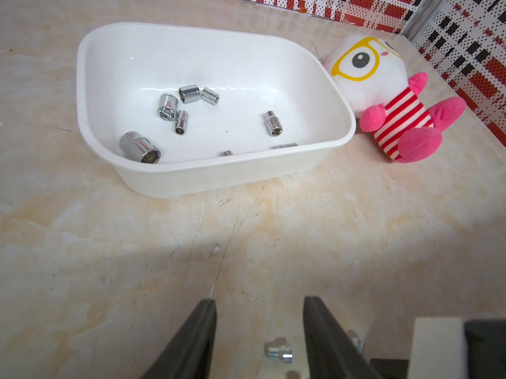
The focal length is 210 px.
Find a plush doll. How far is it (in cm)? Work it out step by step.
Pixel: (364, 66)
Opposite edges: (328, 55), (441, 140)
Size in the image = sqrt((441 - 328)^2 + (140 - 55)^2) = 141 px
Actual size ≈ 17.8 cm
Distance = focal length * actual size / size in the image = 210 * 17.8 / 141 = 26.5 cm
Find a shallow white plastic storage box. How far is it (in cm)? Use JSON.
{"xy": [138, 61], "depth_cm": 22.6}
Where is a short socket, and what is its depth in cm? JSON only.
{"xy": [167, 102], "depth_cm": 23.3}
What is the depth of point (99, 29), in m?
0.188
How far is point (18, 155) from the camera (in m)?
0.185
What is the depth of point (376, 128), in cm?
28.0
